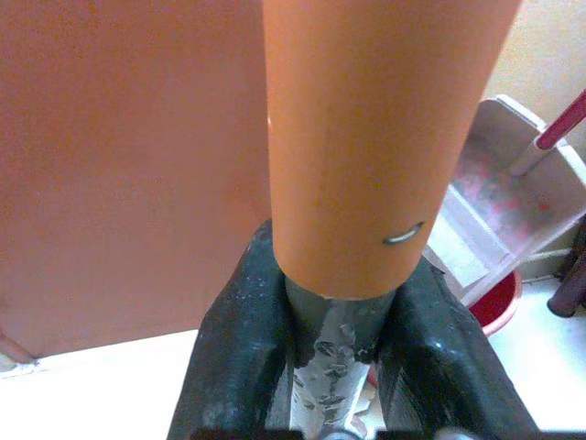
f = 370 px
Query: How far off is the orange handle near (x=379, y=137) from whoever took this picture in meters?
Result: About 0.053 metres from the camera.
